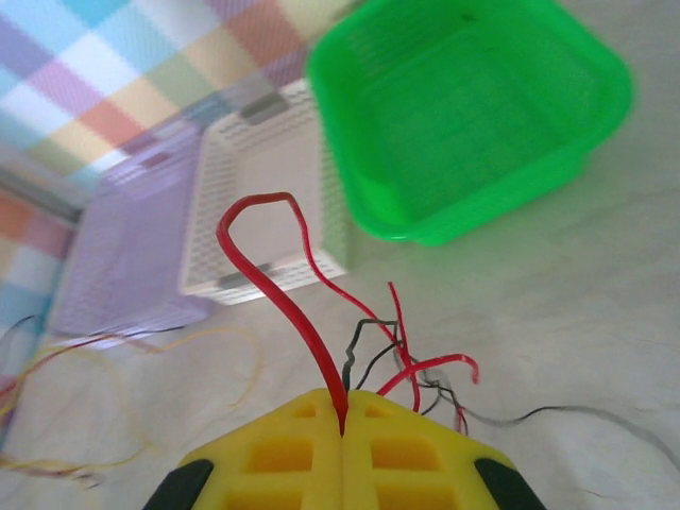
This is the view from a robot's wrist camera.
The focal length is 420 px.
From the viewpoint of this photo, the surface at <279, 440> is 7 cm away.
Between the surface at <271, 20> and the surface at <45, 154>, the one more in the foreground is the surface at <271, 20>.
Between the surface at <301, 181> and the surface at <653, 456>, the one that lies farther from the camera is the surface at <301, 181>.
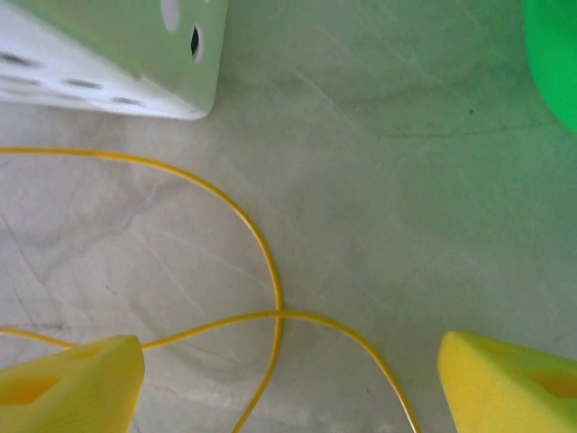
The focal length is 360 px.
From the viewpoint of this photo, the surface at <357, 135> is 10 cm away.
